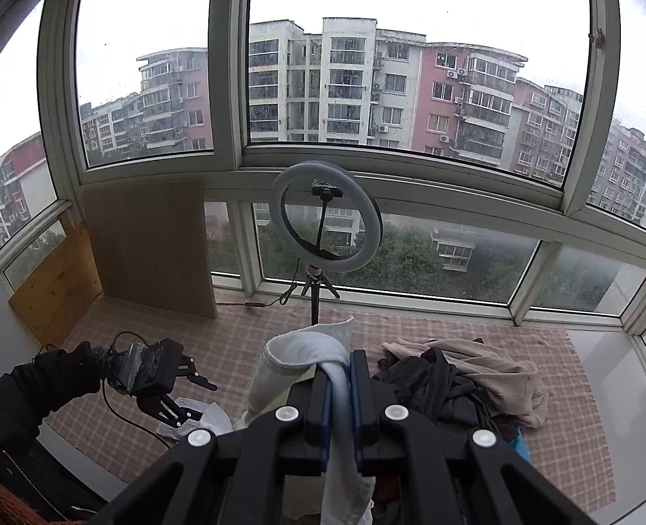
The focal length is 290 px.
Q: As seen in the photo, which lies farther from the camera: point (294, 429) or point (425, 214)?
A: Point (425, 214).
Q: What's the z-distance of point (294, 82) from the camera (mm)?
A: 574 mm.
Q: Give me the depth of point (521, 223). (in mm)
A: 597 mm.
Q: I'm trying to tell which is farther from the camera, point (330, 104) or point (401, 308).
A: Point (401, 308).
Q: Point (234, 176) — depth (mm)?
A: 686 mm.
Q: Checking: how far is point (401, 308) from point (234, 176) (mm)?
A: 620 mm.
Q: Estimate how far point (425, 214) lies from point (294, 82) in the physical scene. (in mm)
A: 442 mm.
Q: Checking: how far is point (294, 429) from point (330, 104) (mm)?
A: 670 mm.
